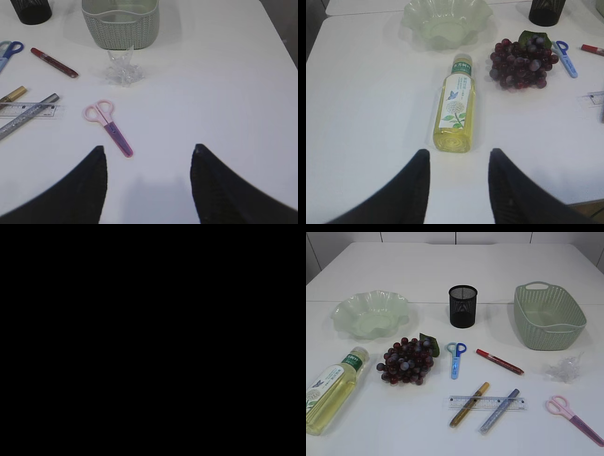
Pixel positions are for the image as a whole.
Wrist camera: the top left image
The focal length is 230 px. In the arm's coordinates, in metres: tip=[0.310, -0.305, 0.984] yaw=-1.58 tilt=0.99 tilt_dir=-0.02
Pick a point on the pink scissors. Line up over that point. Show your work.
Pink scissors: at (108, 125)
Where the gripper would land: (142, 210)
Gap right in the picture ≈ -0.057 m
Gap up in the picture ≈ 0.131 m
Picture right, in the arm's axes = (cos(yaw), sin(yaw)) = (cos(-1.58), sin(-1.58)) = (-0.009, -1.000)
Picture up, in the arm's axes = (-sin(yaw), cos(yaw)) = (1.000, -0.009)
Move = gap right × picture right + gap up × picture up = -0.057 × (-0.009, -1.000) + 0.131 × (1.000, -0.009) = (0.132, 0.056) m
Goal = tip + move = (0.310, -0.305) + (0.132, 0.056) = (0.442, -0.249) m
Length of the move = √(0.132² + 0.056²) = 0.143 m
Lined up before the move (within 0.02 m)? 0.143 ≥ 0.02, so no
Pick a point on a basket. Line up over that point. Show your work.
Basket: at (120, 21)
Where the gripper would land: (142, 210)
Gap right in the picture ≈ -0.041 m
Gap up in the picture ≈ 0.323 m
Picture right, in the arm's axes = (cos(yaw), sin(yaw)) = (cos(-1.58), sin(-1.58)) = (-0.009, -1.000)
Picture up, in the arm's axes = (-sin(yaw), cos(yaw)) = (1.000, -0.009)
Move = gap right × picture right + gap up × picture up = -0.041 × (-0.009, -1.000) + 0.323 × (1.000, -0.009) = (0.323, 0.038) m
Goal = tip + move = (0.310, -0.305) + (0.323, 0.038) = (0.633, -0.267) m
Length of the move = √(0.323² + 0.038²) = 0.325 m
Lined up before the move (within 0.02 m)? 0.325 ≥ 0.02, so no
